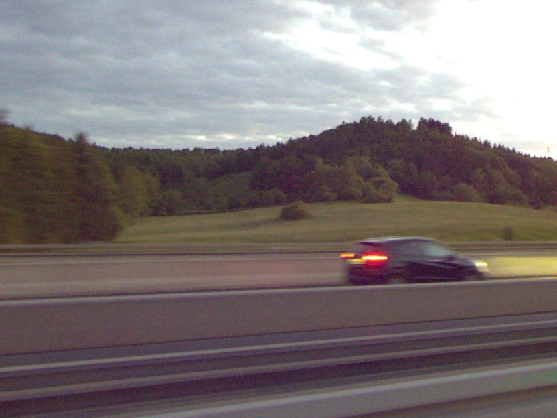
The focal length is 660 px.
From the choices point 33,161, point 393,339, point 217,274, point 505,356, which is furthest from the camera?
point 33,161

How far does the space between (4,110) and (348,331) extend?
277 ft

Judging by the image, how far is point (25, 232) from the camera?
261 ft

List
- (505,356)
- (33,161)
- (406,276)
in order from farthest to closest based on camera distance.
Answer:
1. (33,161)
2. (406,276)
3. (505,356)

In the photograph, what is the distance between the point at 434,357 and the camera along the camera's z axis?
665cm

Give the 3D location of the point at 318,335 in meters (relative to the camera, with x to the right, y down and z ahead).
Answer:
(0.20, 0.57, 3.08)

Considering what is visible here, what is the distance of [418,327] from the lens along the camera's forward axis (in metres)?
3.36

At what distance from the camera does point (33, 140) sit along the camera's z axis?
8251 cm

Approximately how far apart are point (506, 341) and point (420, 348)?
101 cm

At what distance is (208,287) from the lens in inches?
749

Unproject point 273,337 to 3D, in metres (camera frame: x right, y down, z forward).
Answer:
(-0.01, 0.54, 2.88)

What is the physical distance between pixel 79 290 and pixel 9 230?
6403 cm

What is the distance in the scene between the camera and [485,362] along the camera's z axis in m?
6.60

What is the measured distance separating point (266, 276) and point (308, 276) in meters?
4.19

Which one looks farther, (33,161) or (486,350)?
(33,161)

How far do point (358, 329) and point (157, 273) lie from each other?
52.7ft

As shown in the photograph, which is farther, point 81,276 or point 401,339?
point 81,276

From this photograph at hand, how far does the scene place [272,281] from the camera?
2010 centimetres

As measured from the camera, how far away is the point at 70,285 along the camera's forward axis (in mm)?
17601

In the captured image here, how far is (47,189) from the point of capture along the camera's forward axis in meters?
82.8

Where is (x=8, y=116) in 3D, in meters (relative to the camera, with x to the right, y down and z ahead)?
(-31.22, -10.25, 80.71)

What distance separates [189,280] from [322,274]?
4.66 meters

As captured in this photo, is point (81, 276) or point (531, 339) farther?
point (81, 276)
